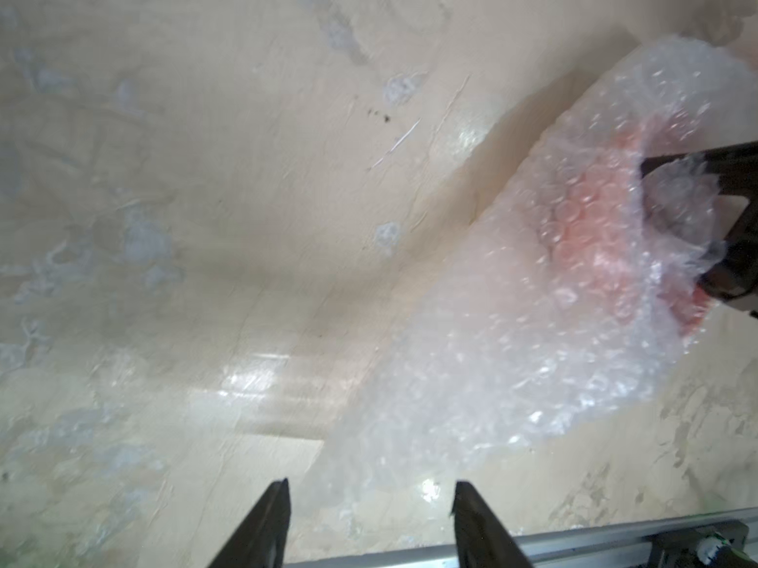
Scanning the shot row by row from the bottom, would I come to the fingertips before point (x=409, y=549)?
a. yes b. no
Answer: b
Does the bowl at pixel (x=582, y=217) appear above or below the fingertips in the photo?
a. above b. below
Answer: a
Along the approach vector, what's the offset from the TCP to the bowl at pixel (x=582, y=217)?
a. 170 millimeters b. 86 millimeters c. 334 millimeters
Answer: b
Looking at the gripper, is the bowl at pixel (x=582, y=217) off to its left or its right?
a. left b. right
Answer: b
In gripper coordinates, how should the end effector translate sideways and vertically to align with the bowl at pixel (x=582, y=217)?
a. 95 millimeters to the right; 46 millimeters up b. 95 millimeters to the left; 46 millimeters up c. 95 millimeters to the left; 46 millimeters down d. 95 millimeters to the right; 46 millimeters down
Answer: a
